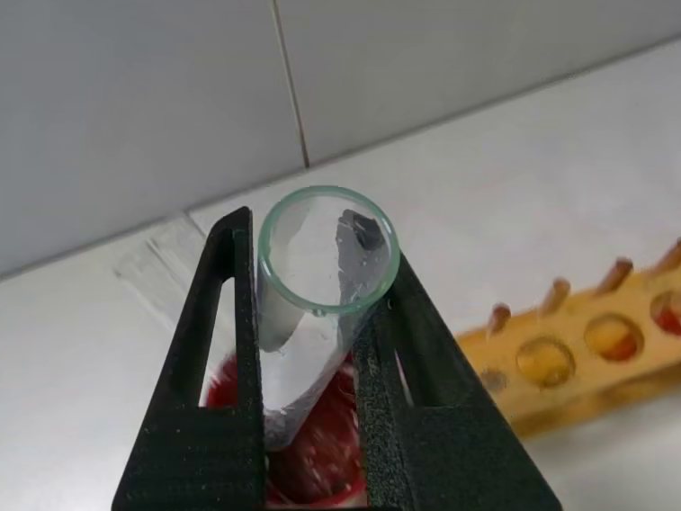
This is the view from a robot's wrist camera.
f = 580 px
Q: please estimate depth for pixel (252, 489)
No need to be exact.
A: Looks like 69 mm.
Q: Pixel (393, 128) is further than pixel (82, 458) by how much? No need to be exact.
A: Pixel (393, 128) sits 87 mm further back.
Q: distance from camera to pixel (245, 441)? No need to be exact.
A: 75 mm, roughly.
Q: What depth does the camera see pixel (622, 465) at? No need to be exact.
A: Pixel (622, 465) sits about 318 mm away.
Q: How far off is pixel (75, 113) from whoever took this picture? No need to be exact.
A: Around 310 mm.
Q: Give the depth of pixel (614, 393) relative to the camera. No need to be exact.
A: Close to 321 mm.
